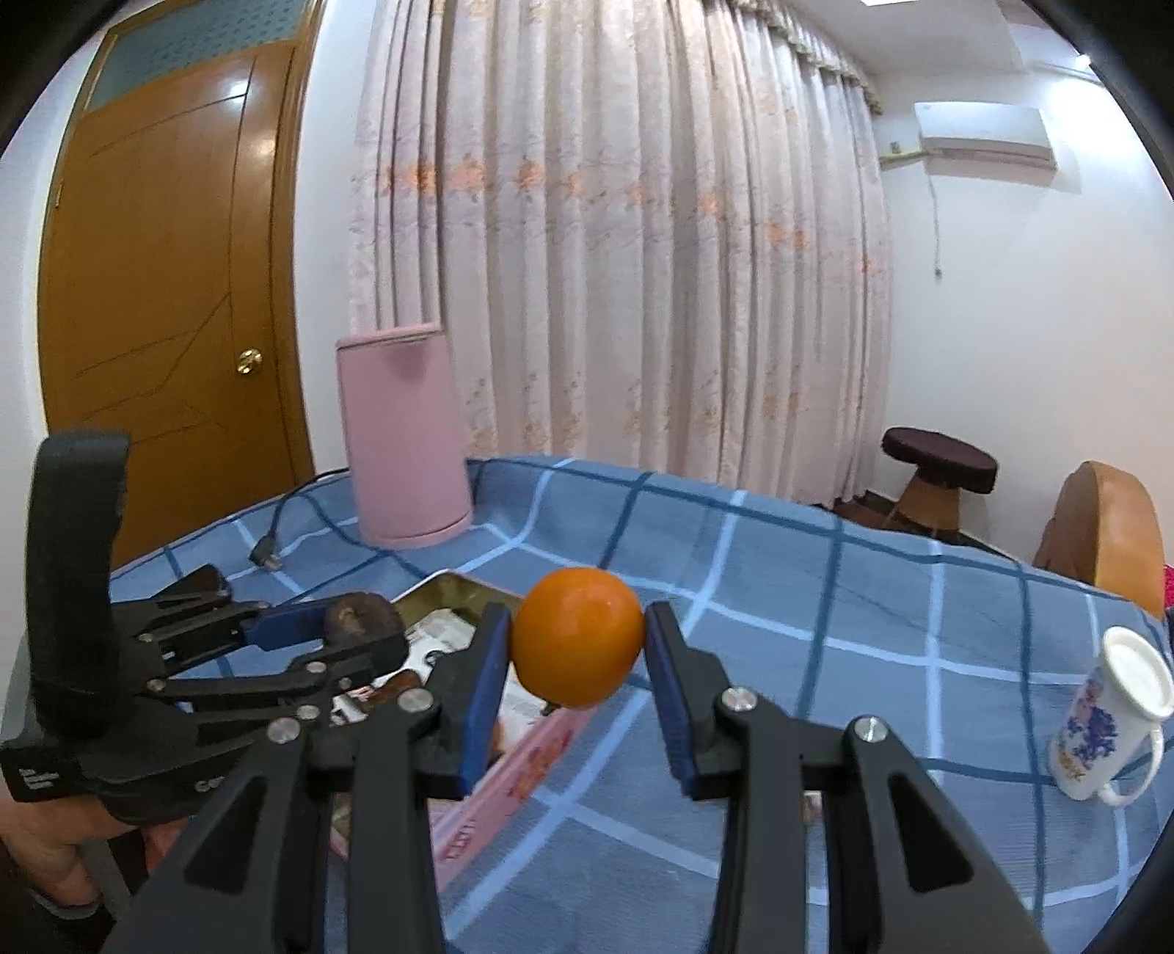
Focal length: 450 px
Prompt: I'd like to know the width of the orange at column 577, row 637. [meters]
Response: Best guess: 0.033 meters.

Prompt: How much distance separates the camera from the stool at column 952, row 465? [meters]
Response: Maybe 1.381 meters.

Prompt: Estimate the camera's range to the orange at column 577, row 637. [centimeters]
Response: I'd say 10.6 centimeters.

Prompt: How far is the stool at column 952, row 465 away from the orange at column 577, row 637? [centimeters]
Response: It's about 204.6 centimeters.

